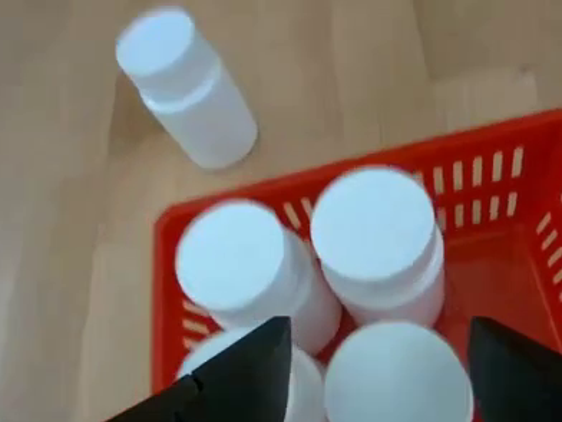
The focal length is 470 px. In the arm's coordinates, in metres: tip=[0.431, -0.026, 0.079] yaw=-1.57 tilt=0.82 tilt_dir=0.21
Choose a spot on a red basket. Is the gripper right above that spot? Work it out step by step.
Red basket: pixel (552, 272)
Going straight down, the gripper lands at: (372, 345)
Offset right in the image ≈ 0.061 m
Offset up in the image ≈ 0.039 m
Image right, in the arm's axes = (cos(yaw), sin(yaw)) = (cos(-1.57), sin(-1.57)) = (0.001, -1.000)
Image up, in the arm's axes = (-sin(yaw), cos(yaw)) = (1.000, 0.001)
Move = offset right × image right + offset up × image up = 0.061 × (0.001, -1.000) + 0.039 × (1.000, 0.001) = (0.039, -0.061) m
Target = tip + move = (0.431, -0.026) + (0.039, -0.061) = (0.470, -0.087) m
Length of the move = √(0.039² + (-0.061)²) = 0.072 m
Lined up (within 0.02 m)? 0.072 ≥ 0.02, so no
